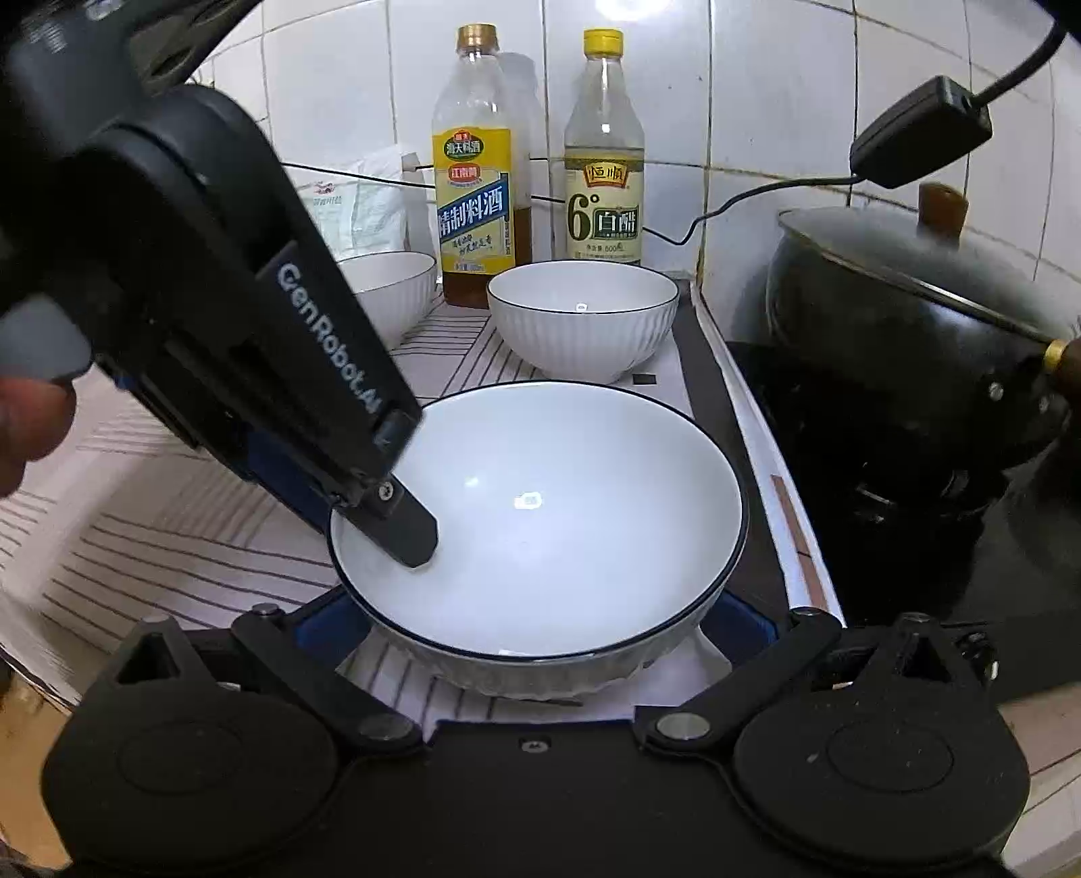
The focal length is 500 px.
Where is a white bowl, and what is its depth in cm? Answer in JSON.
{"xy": [575, 318], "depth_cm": 25.1}
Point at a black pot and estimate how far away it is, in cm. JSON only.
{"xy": [929, 333], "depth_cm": 19.1}
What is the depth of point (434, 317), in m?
0.42
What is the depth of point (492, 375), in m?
0.34
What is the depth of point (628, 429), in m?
0.17
